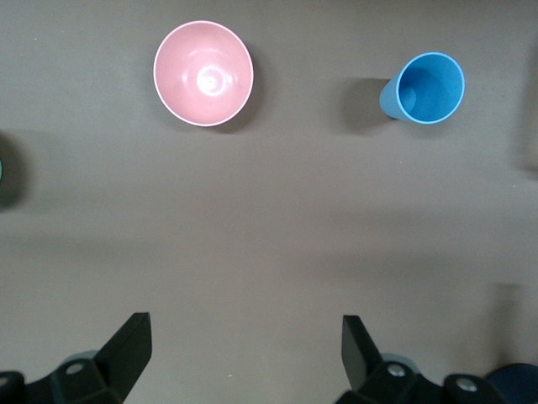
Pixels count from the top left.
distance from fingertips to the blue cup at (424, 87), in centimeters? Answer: 43.7 centimeters
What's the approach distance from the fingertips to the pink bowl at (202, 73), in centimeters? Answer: 34.0 centimeters
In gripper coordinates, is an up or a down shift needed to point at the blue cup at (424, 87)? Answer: Up
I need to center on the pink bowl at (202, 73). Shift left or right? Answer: Left
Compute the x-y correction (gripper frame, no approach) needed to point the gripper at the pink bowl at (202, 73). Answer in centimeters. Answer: 8.7 centimeters left / 21.2 centimeters up
